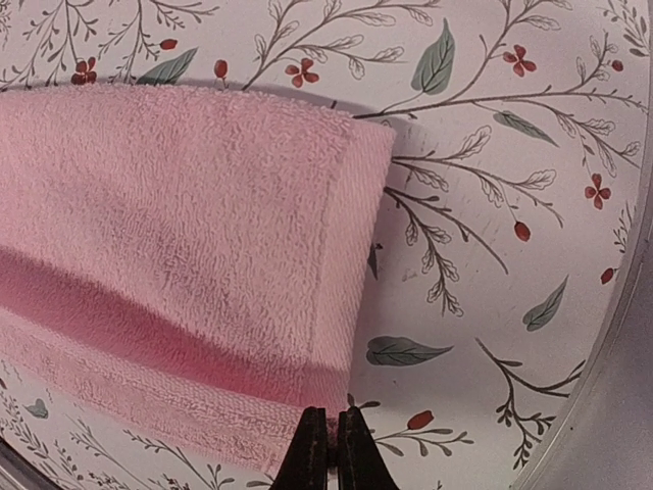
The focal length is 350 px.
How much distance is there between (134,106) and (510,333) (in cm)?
17.4

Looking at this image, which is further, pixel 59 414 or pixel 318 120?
pixel 59 414

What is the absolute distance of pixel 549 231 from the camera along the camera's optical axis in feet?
0.380

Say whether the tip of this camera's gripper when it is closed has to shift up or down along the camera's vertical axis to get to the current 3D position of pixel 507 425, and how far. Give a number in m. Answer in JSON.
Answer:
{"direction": "down", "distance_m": 0.027}

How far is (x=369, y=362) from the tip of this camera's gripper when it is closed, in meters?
0.035

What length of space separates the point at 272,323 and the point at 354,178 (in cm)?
5.8

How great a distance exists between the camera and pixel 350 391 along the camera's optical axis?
0.126 metres

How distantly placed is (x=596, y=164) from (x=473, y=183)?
0.196 ft

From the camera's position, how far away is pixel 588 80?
0.109m

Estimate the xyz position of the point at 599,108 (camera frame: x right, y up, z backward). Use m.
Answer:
(0.116, 0.057, -0.110)

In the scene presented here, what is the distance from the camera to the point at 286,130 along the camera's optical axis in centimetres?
11.6

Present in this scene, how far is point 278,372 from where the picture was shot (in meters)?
0.122

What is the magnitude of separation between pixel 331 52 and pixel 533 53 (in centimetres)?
8.3

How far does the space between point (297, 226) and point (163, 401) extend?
0.092 meters

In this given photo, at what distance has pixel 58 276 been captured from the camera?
0.126 m

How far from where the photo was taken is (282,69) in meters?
0.119

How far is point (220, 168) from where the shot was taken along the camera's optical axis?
4.64 inches

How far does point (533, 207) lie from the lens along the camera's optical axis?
116 mm

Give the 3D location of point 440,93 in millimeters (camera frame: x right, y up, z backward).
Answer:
(41, 55, -116)

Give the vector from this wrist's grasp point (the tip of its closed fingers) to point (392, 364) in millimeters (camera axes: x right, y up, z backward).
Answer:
(23, 6, -31)

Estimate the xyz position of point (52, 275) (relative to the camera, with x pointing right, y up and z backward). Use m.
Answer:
(-0.128, -0.015, -0.126)

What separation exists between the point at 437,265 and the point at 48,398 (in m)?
0.215

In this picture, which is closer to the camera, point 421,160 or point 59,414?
point 421,160

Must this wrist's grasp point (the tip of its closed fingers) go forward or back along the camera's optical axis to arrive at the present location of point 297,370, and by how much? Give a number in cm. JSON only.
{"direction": "forward", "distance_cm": 2.8}
